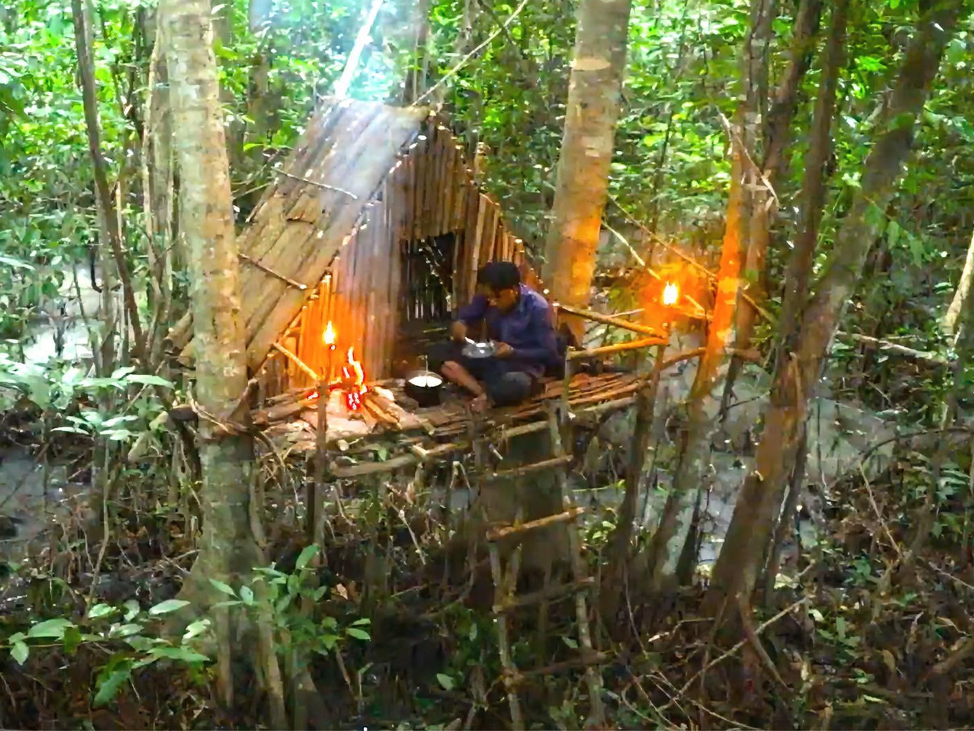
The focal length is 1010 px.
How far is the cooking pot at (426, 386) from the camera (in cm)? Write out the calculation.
Edges: (403, 388), (442, 388)
Actual size ≈ 16.9 cm
Size in the image = 442 - 403 = 39 px
Distance = focal length · actual size / size in the image = 1010 · 16.9 / 39 = 437.7 cm
